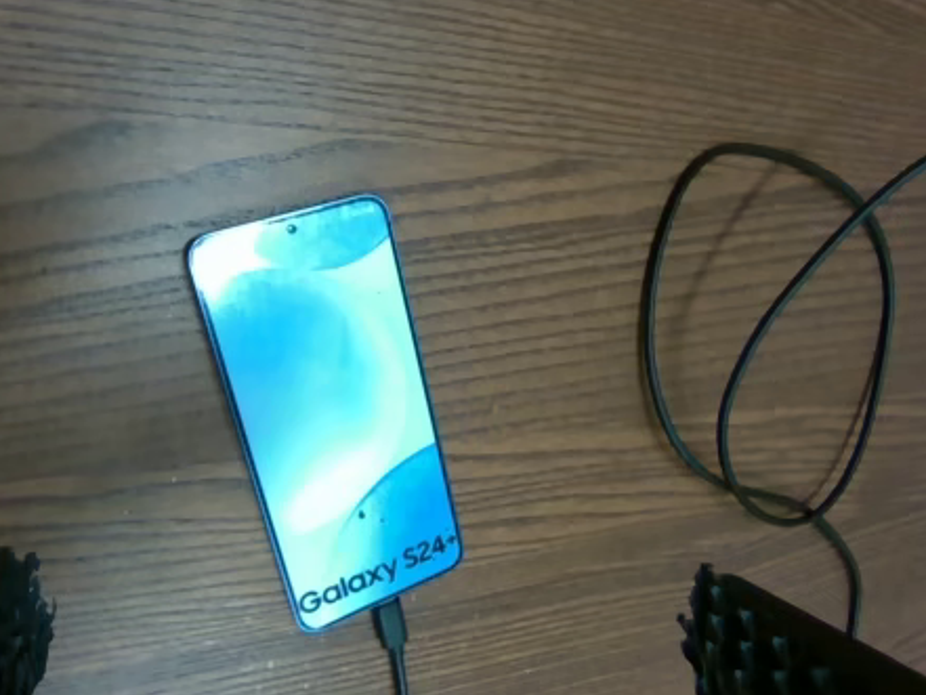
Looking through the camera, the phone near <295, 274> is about 243 mm away.
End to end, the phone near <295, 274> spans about 156 mm.
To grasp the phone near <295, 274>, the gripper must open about 74 mm.
